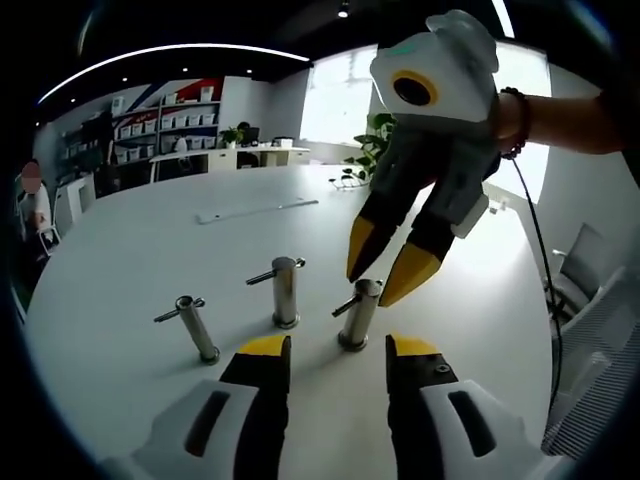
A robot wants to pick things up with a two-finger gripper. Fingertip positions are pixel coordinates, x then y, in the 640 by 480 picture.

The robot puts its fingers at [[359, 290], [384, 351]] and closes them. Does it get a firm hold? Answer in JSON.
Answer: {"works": false, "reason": "blocked"}

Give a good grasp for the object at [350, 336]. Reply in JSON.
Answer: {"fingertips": [[315, 309], [390, 323]]}

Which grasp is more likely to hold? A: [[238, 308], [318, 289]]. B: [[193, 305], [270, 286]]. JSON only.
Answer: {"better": "A", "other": "finger_hits_object"}

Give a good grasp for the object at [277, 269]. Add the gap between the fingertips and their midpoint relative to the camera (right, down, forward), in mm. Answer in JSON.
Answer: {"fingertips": [[260, 285], [309, 303]], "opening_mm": 46, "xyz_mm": [-41, 42, 170]}

